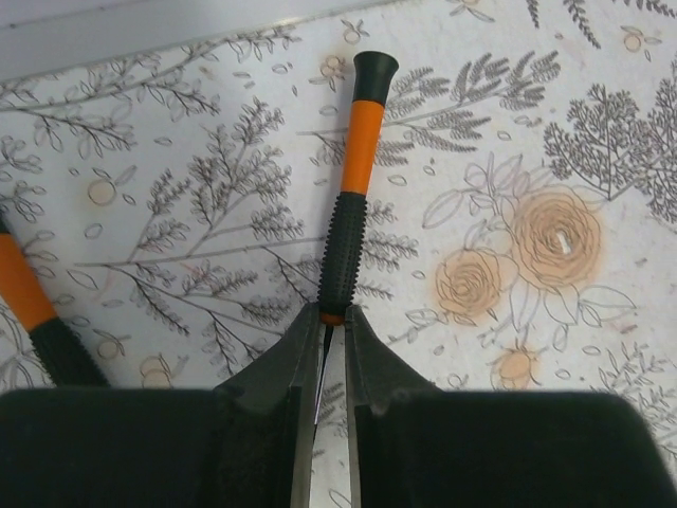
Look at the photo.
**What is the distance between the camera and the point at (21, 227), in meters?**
Around 0.140 meters.

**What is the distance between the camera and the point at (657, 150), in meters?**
Around 0.171 meters.

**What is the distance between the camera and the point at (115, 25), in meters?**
Around 0.155 meters.

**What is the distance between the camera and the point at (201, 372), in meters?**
Around 0.146 meters.

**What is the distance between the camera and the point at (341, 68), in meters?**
Around 0.156 meters.

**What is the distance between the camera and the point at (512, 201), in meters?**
Around 0.162 meters.

